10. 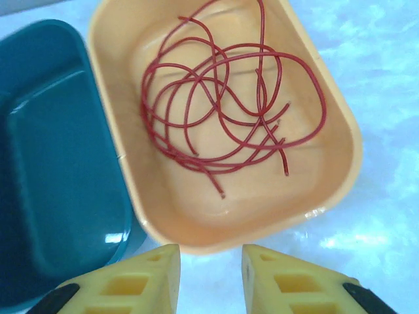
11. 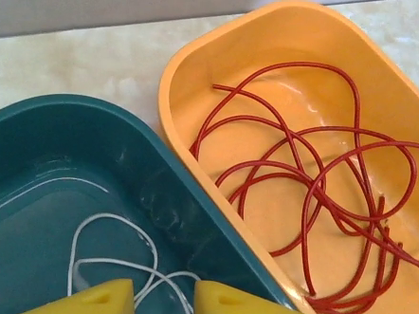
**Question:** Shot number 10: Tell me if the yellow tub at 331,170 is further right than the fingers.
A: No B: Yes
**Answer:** B

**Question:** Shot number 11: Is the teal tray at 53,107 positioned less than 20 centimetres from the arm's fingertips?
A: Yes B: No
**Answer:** A

